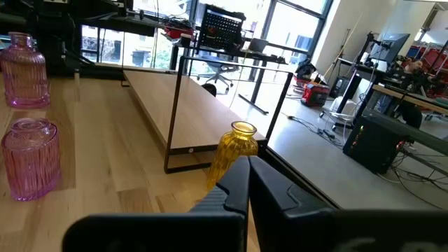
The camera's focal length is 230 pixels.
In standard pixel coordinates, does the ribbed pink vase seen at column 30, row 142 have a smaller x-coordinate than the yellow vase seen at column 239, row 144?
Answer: Yes
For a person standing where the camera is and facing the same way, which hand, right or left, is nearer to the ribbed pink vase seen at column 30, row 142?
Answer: Left
